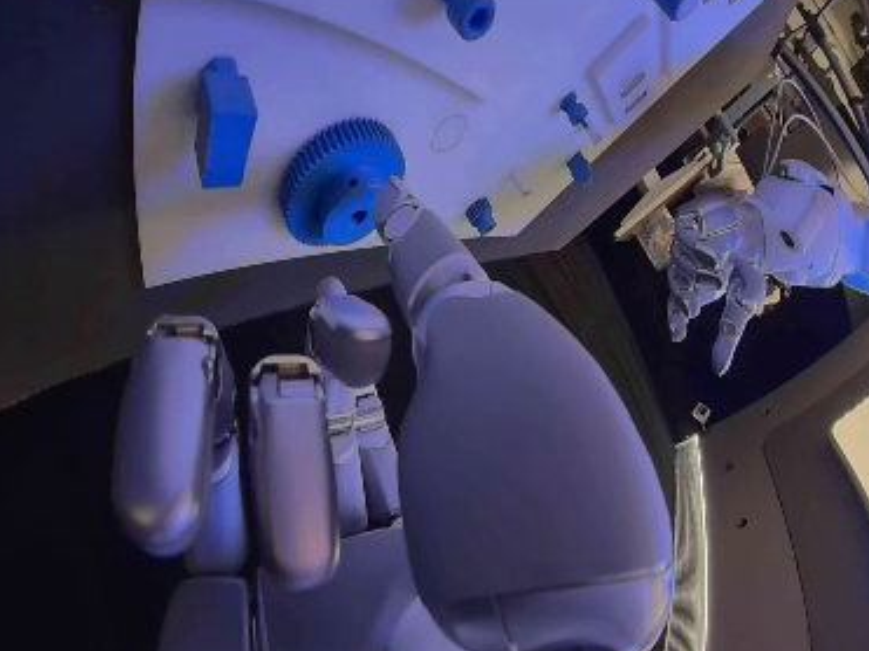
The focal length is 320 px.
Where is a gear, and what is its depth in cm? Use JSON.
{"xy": [340, 181], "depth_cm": 12.1}
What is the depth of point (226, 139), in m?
0.065
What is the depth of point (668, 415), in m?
2.302
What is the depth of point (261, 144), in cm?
10.1
